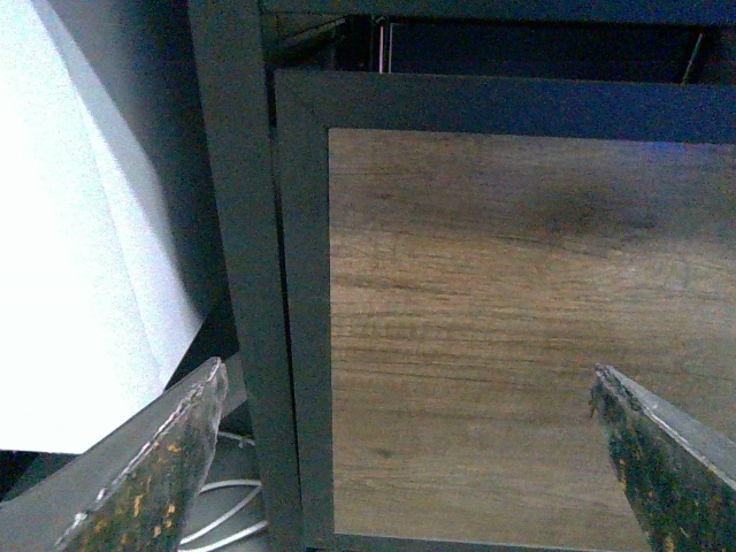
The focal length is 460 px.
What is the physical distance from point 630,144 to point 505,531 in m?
0.37

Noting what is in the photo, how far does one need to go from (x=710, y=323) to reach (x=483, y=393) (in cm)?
15.8

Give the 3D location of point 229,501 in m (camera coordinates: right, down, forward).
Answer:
(-0.179, 0.288, 0.592)

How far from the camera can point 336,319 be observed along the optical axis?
310 millimetres

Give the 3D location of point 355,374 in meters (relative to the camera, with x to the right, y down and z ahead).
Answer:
(-0.008, 0.069, 0.339)

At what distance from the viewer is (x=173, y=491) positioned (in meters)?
0.08

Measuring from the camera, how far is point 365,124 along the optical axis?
229 mm

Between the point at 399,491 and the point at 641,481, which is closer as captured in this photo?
the point at 641,481

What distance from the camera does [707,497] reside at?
0.07m

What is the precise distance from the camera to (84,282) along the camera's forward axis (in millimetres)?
241

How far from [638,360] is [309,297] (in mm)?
234

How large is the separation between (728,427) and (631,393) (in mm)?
357

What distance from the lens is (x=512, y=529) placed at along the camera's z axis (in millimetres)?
438

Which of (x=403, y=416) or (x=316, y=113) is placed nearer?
(x=316, y=113)

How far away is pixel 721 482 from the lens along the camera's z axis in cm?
6.9

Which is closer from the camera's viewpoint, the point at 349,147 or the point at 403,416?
the point at 349,147

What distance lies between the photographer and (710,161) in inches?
9.79
